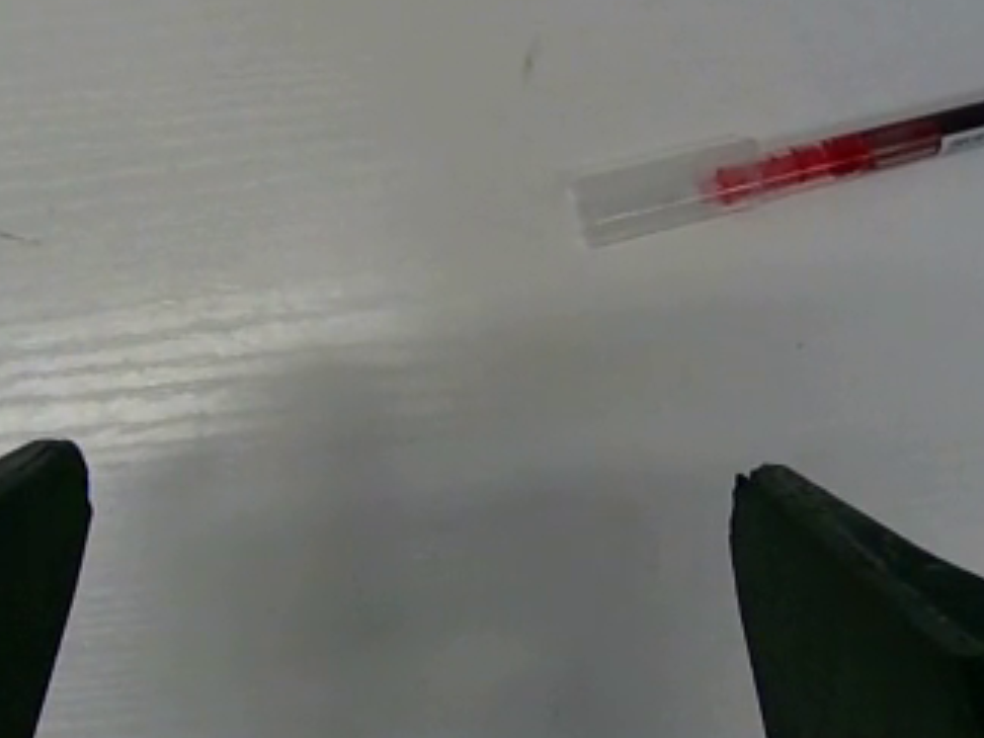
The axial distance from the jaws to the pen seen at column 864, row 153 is 12cm.
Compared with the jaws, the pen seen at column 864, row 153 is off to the right.
